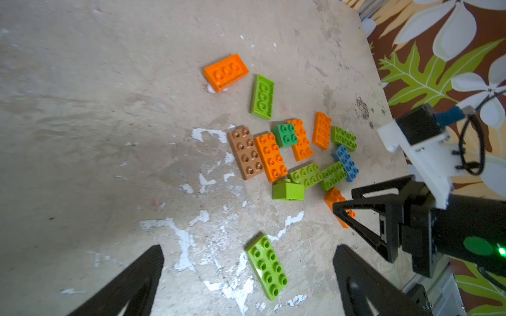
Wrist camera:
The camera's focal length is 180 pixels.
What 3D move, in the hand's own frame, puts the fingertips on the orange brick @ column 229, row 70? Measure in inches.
left by 1.2 inches, up by 2.9 inches, forward by 8.4 inches
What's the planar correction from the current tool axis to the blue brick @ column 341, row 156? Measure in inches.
right by 6.9 inches, down by 2.7 inches
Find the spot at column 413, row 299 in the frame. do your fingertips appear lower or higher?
higher
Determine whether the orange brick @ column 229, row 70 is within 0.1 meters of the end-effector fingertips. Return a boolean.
false
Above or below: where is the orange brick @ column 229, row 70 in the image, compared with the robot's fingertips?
above
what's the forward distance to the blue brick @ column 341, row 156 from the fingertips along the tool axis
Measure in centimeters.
24.1 centimeters
